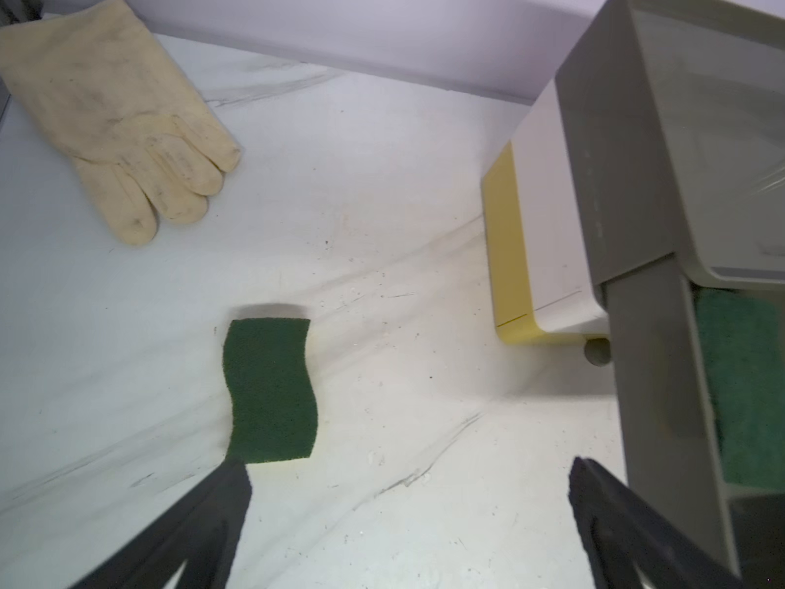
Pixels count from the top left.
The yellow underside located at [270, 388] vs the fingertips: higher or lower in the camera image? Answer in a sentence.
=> In the camera image, the yellow underside located at [270, 388] appears higher than the fingertips.
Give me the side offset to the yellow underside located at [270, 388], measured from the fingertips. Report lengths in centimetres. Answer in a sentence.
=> Lining my fingers up with the yellow underside located at [270, 388] takes a sideways move of 12.0 centimetres left.
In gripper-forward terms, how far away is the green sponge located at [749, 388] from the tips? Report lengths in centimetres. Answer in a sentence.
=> Looking down the gripper's axis, the fingertips are behind the green sponge located at [749, 388] by 9.6 centimetres.
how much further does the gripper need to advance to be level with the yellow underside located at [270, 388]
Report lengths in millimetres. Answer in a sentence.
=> The remaining forward travel before the fingers are even with the yellow underside located at [270, 388] is 152 millimetres.
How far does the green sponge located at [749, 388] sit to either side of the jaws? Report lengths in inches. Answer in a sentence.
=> The lateral move that lines the hand up with the green sponge located at [749, 388] is 8.3 inches right.
